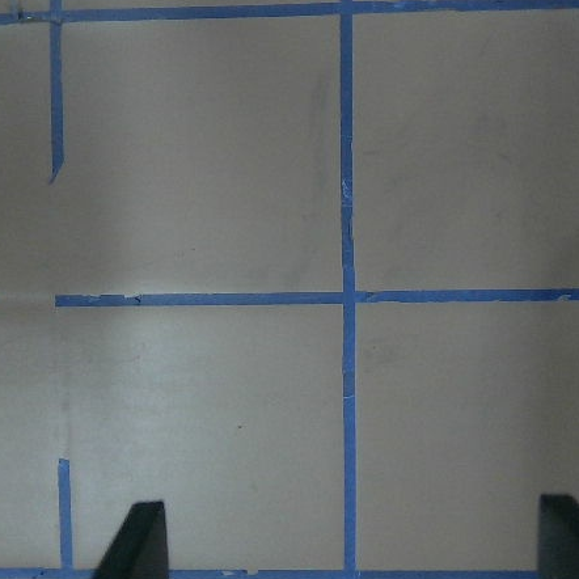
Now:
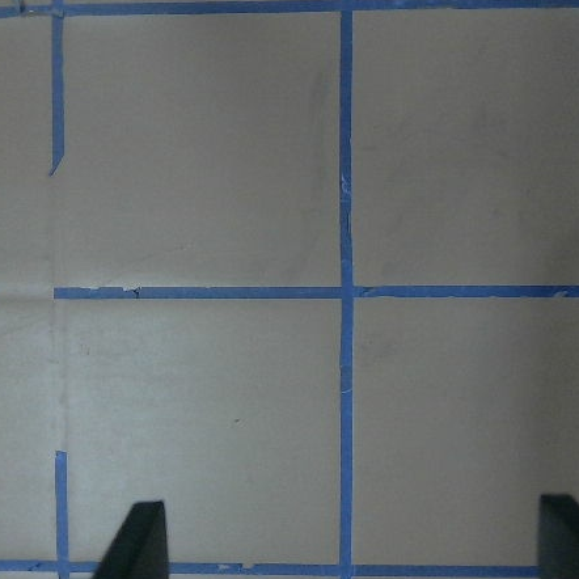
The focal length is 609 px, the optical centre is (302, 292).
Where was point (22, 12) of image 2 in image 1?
[21, 19]
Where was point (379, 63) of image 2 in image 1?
[379, 67]
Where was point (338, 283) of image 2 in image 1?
[340, 288]
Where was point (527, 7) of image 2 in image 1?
[528, 8]
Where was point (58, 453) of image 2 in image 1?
[61, 461]
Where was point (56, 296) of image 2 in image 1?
[58, 304]
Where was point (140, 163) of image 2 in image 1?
[140, 169]
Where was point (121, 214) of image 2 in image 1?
[121, 220]
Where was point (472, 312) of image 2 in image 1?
[475, 316]
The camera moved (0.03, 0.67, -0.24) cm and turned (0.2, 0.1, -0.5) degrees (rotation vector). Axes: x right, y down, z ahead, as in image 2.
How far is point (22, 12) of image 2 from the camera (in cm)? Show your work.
Same point in image 1: (21, 19)
Lens distortion: small
Without the rotation = (21, 19) rotated by (-0.2, -0.1, 0.5) degrees = (23, 19)
Parallax in y = 19 - 12 = 7 px, too small to triangulate
Depth by eye ≈ 51.5 cm
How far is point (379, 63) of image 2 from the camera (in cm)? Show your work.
Same point in image 1: (379, 67)
Lens distortion: small
Without the rotation = (379, 67) rotated by (-0.2, -0.1, 0.5) degrees = (380, 70)
Parallax in y = 70 - 63 = 7 px, too small to triangulate
Depth by eye ≈ 50.8 cm
